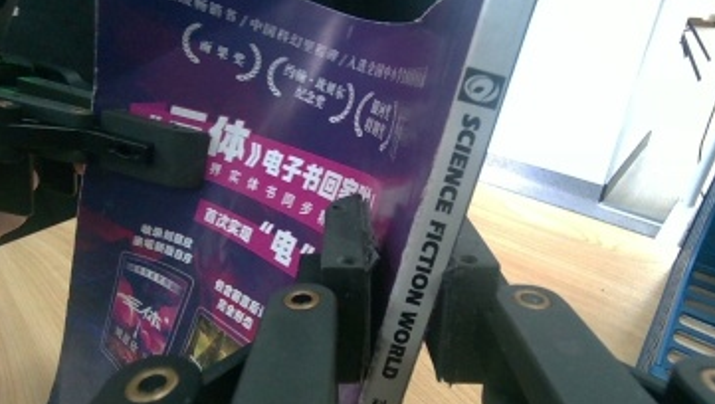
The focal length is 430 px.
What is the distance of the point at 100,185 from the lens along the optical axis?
168mm

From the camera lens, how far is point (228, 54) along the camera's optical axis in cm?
15.9

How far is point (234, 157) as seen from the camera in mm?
165

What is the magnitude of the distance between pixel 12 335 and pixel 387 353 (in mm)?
382

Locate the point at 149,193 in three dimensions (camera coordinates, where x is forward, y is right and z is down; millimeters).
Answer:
(168, -82, -3)

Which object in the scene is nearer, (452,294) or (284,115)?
(452,294)

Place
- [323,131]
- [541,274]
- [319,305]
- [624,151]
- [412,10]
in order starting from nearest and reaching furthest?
[319,305], [323,131], [541,274], [412,10], [624,151]

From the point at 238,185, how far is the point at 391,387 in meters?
0.107

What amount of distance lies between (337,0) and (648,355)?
1467mm

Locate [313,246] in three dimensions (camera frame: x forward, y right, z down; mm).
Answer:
(155, -16, 16)

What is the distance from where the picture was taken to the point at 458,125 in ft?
0.212

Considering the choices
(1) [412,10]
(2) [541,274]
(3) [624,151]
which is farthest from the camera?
(3) [624,151]

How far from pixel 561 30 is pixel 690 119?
2.665ft

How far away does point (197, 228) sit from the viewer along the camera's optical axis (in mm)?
169

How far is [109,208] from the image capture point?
17.1 cm

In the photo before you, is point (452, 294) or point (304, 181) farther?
point (304, 181)

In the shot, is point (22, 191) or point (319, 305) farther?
point (22, 191)

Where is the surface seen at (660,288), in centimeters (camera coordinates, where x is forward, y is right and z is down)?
(37.4, 26.4, 7.5)

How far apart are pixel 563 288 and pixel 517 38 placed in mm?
363

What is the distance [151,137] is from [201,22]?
4.6 cm

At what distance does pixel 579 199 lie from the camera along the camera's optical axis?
178.7cm

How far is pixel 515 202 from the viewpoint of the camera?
1.643 feet

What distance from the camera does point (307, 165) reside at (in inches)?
6.18
